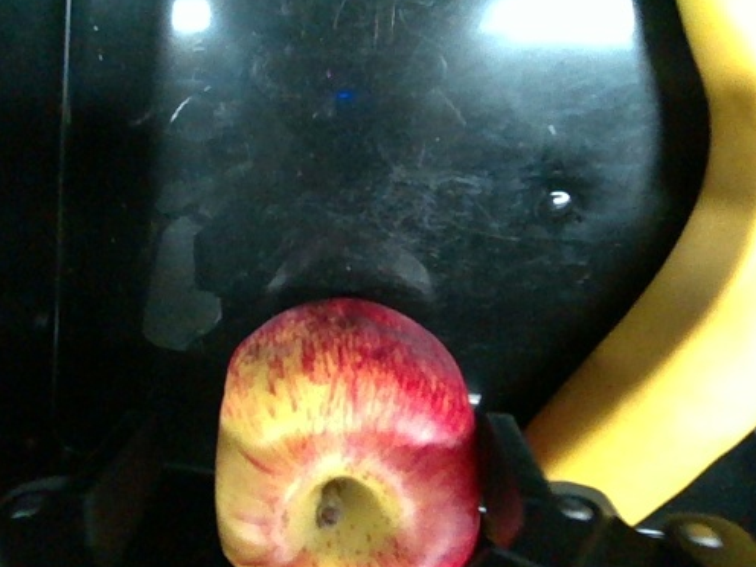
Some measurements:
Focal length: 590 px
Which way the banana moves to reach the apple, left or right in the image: left.
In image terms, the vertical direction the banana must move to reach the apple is down.
